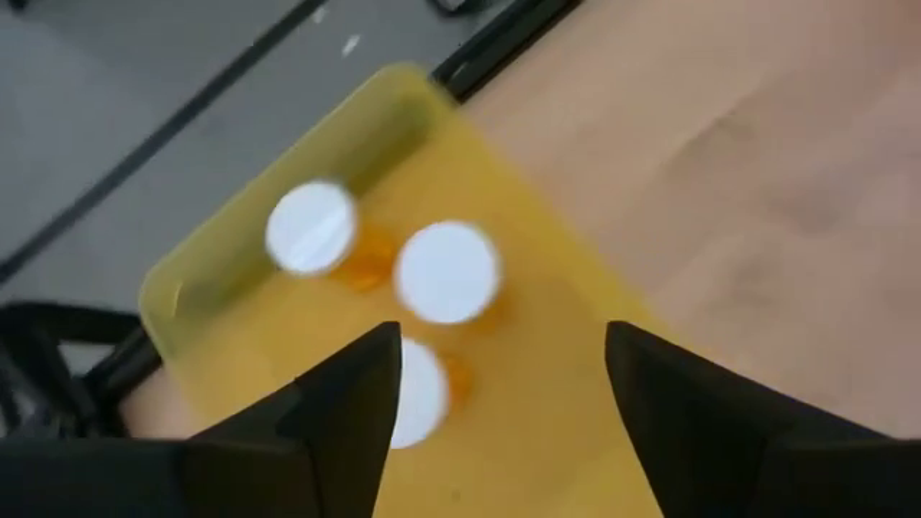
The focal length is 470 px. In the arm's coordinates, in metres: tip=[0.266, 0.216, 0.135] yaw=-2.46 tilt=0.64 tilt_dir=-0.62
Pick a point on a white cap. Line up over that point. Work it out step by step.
White cap: pixel (311, 229)
Spot straight below the gripper: (536, 368)
Gap right in the picture ≈ -0.097 m
Gap up in the picture ≈ 0.061 m
Picture right, in the arm's axes = (cos(yaw), sin(yaw)) = (cos(-2.46), sin(-2.46)) = (-0.777, -0.630)
Picture up, in the arm's axes = (-sin(yaw), cos(yaw)) = (0.630, -0.777)
Move = gap right · picture right + gap up · picture up = -0.097 · (-0.777, -0.630) + 0.061 · (0.630, -0.777) = (0.114, 0.014) m
Target = tip + move = (0.266, 0.216) + (0.114, 0.014) = (0.380, 0.230) m
Length of the move = √(0.114² + 0.014²) = 0.115 m
Lined up before the move (within 0.02 m)? 0.115 ≥ 0.02, so no
